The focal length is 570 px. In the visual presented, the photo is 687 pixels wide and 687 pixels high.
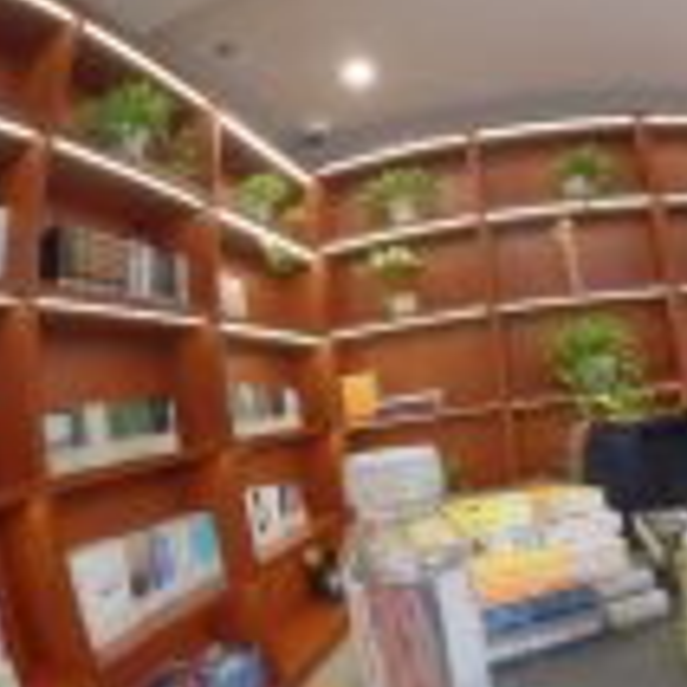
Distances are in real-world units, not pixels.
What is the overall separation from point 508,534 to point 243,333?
1.78m

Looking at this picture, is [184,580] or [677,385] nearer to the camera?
[184,580]

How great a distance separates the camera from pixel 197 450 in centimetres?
177.3

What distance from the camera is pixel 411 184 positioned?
2581 millimetres

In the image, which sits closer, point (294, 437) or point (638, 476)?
point (638, 476)

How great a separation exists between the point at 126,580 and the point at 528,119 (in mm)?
2509

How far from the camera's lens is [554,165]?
8.298ft

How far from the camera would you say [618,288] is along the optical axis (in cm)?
228.8

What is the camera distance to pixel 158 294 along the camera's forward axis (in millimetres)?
1851

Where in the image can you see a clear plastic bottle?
(430,683)

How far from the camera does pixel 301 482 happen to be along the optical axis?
2.73 meters

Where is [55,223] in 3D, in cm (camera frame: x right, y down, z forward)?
(-91.7, -42.3, 155.9)

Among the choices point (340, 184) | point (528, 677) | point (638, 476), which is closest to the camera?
point (528, 677)

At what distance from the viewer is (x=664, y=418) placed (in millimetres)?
1020

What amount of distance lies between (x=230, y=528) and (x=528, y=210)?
180.4 centimetres

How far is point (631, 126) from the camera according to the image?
2.29 metres

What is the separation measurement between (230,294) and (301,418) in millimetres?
793

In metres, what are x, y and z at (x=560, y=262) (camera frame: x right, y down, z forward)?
(0.971, -0.407, 2.482)
